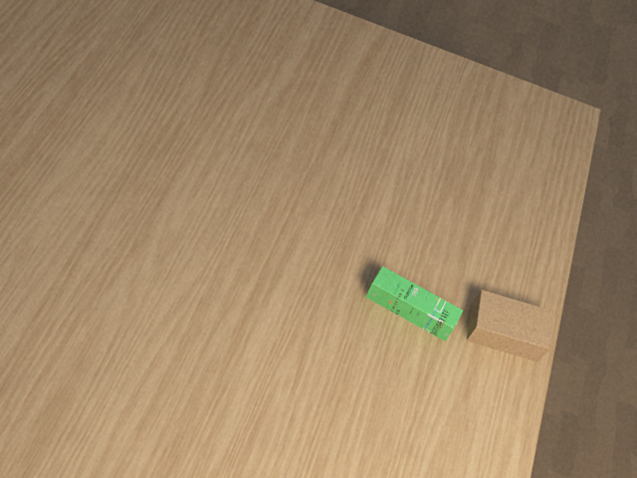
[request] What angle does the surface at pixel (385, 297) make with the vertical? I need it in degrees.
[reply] 1°.
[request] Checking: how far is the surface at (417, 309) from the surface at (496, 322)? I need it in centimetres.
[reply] 10.6 cm.
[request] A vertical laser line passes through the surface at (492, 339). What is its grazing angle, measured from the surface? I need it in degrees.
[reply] 0°.
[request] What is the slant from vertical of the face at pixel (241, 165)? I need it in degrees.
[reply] 90°.
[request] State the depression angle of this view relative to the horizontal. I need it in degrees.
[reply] 55°.
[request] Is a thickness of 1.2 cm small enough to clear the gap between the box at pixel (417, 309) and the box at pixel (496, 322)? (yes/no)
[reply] Yes.
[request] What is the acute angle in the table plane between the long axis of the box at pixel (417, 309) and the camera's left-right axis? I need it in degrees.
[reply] 28°.
